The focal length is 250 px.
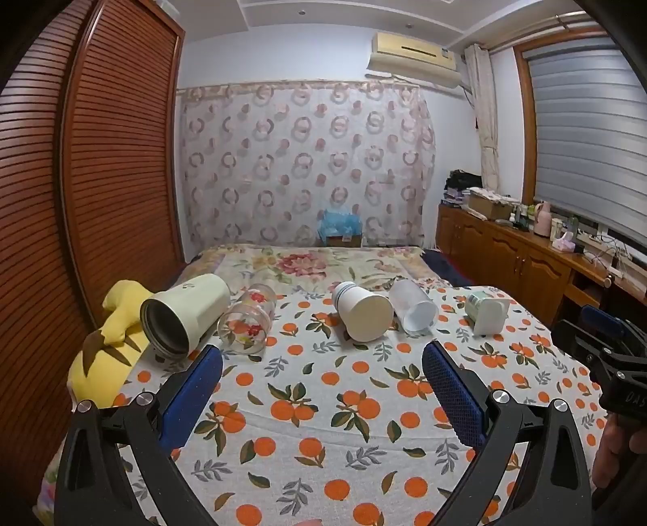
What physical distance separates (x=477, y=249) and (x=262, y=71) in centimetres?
239.4

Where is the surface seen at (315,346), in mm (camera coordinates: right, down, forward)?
(-11, 96, 329)

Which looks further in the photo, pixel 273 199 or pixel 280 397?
pixel 273 199

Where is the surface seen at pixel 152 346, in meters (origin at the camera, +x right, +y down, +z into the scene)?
(-0.253, 0.106, 0.293)

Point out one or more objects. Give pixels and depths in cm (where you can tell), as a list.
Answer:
- paper cup (363, 310): 31.8 cm
- orange-print cloth (324, 425): 21.4 cm
- floral glass (248, 320)
- frosted plastic cup (413, 306): 33.2 cm

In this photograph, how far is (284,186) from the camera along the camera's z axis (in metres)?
2.061

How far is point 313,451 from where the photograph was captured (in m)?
0.185

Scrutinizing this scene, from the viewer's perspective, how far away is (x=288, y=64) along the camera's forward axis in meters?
1.614

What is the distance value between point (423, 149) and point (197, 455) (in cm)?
247.5

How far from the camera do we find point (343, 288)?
0.370 meters

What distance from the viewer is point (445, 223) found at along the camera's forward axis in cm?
215.4

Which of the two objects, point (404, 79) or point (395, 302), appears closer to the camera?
point (395, 302)

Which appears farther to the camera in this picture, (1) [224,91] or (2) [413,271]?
(1) [224,91]

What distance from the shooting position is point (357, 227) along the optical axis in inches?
84.25

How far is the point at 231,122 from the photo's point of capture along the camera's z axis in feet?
5.819

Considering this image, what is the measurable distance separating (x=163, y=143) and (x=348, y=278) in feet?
3.870

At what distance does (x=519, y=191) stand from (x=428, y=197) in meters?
0.917

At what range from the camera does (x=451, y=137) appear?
6.370 feet
